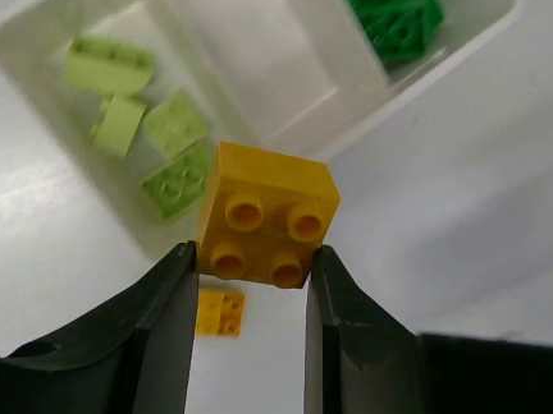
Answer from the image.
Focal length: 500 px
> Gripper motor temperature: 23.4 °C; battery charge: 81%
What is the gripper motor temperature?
23.4 °C
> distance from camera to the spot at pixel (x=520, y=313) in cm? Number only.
44.9
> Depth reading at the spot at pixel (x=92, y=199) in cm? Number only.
32.0
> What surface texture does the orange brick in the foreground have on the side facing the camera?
It has four raised round studs with hollow centres.
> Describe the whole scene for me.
Two black gripper fingers hold an orange toy brick in front of the camera. Behind it, out of focus, is a pale tray with compartments, with light green bricks in one and darker green ones in another. Another yellow-orange brick lies on the light surface below the tray.
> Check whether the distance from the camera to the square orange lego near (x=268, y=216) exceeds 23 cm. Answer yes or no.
No.
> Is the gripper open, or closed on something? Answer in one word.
Closed
